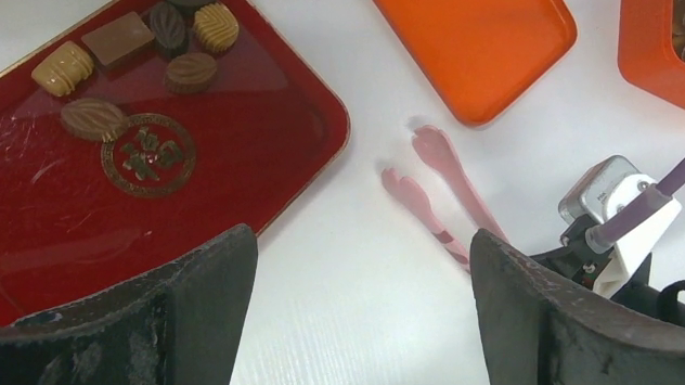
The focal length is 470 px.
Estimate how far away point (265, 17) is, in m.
0.33
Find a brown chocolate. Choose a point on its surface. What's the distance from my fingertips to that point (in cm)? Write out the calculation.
Where the fingertips would meet: pixel (361, 233), depth: about 14.9 cm
Brown chocolate: pixel (92, 116), depth: about 28.0 cm
Forward = object depth - fingertip depth = 28.0 - 14.9 = 13.1 cm
Right of the fingertips: about -16.7 cm
Down from the fingertips: about -5.5 cm
Total distance = sqrt(forward^2 + right^2 + down^2) = sqrt(13.1^2 + (-16.7)^2 + (-5.5)^2) = 21.9 cm
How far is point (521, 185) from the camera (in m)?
0.43
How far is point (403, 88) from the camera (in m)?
0.39
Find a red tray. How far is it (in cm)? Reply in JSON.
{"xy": [48, 225], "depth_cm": 27.4}
